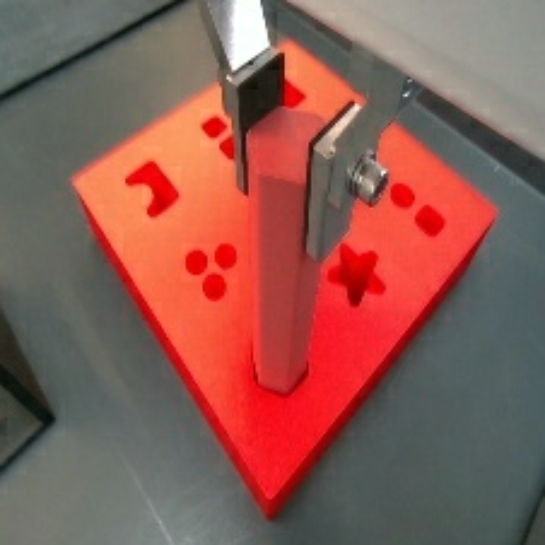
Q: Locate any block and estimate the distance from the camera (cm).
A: (148,239), 25.4 centimeters
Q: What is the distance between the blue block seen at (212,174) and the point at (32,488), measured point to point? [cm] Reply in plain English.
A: I can't find the blue block in this picture.
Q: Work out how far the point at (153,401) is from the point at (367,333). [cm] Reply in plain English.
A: 14.7 centimeters or so.
